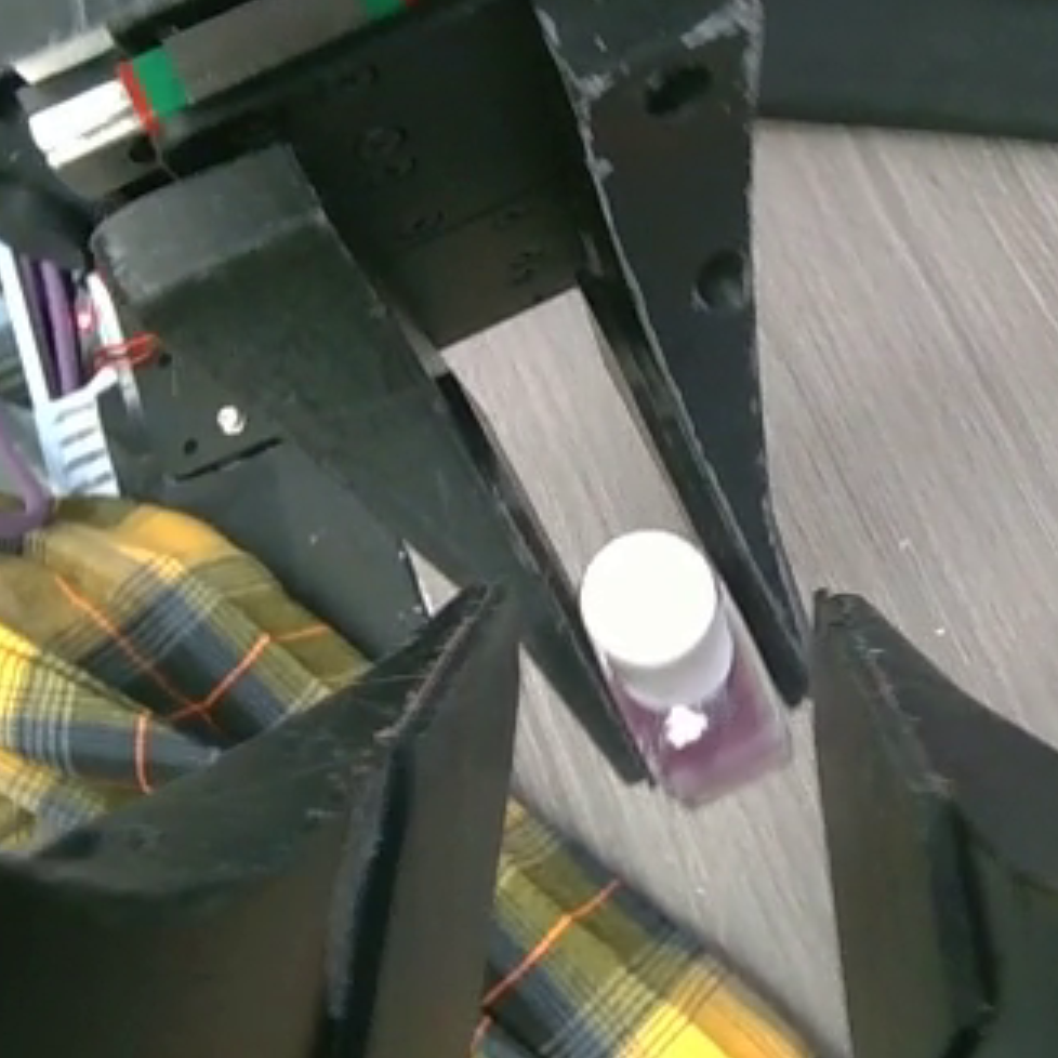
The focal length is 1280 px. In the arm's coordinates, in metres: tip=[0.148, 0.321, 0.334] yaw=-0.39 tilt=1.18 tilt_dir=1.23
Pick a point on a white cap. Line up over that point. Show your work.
White cap: pixel (653, 615)
Going straight down, the gripper lands at: (659, 612)
Offset right in the picture ≈ -0.001 m
Offset up in the picture ≈ -0.001 m
Picture right, in the arm's axes = (cos(yaw), sin(yaw)) = (cos(-0.39), sin(-0.39)) = (0.925, -0.380)
Picture up, in the arm's axes = (-sin(yaw), cos(yaw)) = (0.380, 0.925)
Move = offset right × picture right + offset up × picture up = -0.001 × (0.925, -0.380) + (-0.001) × (0.380, 0.925) = (-0.001, -0.001) m
Goal = tip + move = (0.148, 0.321) + (-0.001, -0.001) = (0.147, 0.320) m
Distance to move = √((-0.001)² + (-0.001)²) = 0.001 m
Lined up before the move (within 0.02 m)? 0.001 < 0.02, so yes
